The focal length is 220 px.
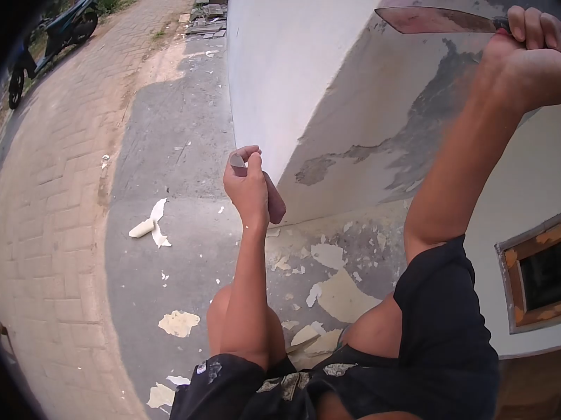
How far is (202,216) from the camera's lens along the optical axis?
738mm

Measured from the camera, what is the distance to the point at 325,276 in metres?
0.71

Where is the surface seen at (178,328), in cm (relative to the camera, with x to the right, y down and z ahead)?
(-33.5, 36.9, 55.3)

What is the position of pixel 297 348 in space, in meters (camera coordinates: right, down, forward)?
(0.043, 0.439, 0.583)

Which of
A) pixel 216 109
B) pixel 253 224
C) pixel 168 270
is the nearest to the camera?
pixel 253 224

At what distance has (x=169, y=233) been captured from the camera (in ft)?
2.22

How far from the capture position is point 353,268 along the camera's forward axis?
73.3 centimetres

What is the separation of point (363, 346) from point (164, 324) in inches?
23.07

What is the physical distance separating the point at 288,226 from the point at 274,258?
12.1 centimetres

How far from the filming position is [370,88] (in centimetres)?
23.2

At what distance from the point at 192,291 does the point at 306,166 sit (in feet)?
1.75

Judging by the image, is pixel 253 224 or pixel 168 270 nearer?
pixel 253 224

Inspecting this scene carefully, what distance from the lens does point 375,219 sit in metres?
0.84

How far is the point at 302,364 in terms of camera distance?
0.57 metres

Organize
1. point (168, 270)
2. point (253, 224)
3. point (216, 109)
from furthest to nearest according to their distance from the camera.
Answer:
1. point (216, 109)
2. point (168, 270)
3. point (253, 224)

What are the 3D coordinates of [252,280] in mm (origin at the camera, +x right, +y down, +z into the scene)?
(-42, 101, 299)

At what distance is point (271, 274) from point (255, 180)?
1.577 feet

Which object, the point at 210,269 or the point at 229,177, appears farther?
the point at 210,269

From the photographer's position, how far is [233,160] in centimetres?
30.2

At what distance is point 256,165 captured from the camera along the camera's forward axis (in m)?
0.30

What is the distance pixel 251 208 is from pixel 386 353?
354 millimetres

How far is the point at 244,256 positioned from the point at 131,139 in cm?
97.4

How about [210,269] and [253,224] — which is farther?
[210,269]
